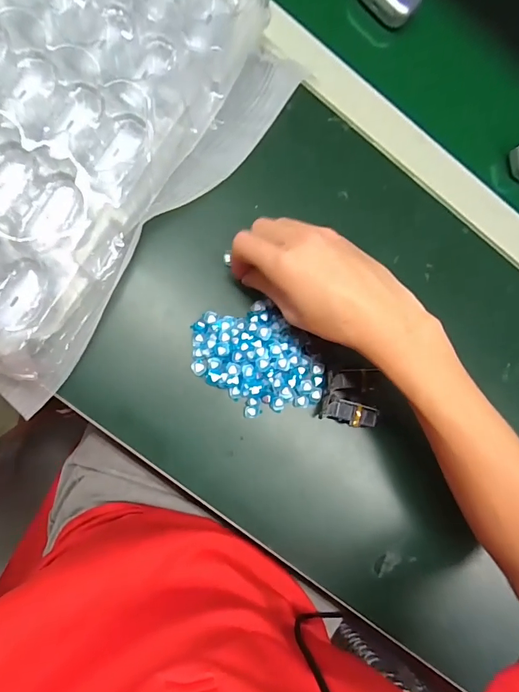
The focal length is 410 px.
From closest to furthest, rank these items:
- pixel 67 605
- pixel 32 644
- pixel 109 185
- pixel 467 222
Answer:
1. pixel 32 644
2. pixel 67 605
3. pixel 109 185
4. pixel 467 222

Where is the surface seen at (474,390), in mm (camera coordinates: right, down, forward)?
(150, 32, 293)

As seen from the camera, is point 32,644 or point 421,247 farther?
point 421,247

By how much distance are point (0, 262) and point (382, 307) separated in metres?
0.269

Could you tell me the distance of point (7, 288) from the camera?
0.961 ft

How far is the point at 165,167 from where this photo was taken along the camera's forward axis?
325 mm

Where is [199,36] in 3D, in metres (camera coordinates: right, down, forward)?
(-0.048, -0.242, 0.342)

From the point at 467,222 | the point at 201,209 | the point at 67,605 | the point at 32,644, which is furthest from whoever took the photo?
the point at 467,222

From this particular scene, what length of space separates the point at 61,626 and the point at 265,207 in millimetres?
352

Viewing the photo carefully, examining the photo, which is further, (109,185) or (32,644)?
(109,185)

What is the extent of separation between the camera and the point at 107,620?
0.910ft

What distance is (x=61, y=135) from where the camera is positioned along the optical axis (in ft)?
1.025

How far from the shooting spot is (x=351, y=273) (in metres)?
0.279

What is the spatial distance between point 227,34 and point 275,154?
91 mm

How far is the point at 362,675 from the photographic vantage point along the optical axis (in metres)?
0.291

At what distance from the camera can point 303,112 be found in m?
0.388

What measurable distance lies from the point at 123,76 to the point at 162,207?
0.317ft

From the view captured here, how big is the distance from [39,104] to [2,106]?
0.026 metres

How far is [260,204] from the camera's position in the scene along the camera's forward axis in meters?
0.372

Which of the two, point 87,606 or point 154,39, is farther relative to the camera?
point 154,39

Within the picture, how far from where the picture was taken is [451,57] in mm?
449

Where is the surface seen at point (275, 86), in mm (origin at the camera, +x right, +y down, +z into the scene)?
(13, -220, 371)

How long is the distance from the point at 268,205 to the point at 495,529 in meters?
0.311
